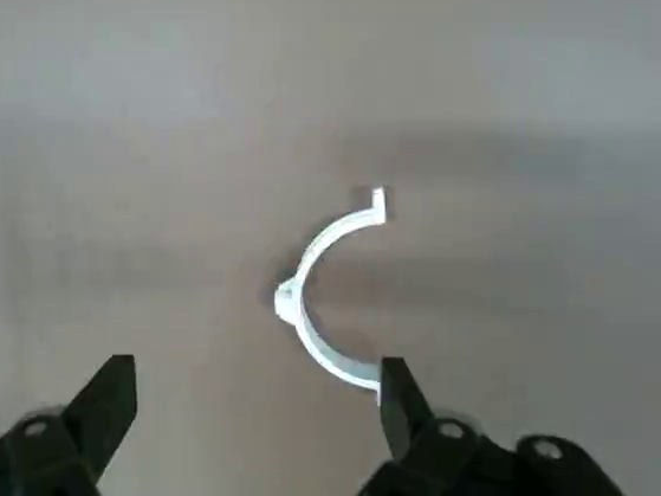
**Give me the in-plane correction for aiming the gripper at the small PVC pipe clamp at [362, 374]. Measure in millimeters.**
right 60 millimetres; down 80 millimetres

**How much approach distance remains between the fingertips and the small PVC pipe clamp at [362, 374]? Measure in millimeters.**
roughly 159 millimetres

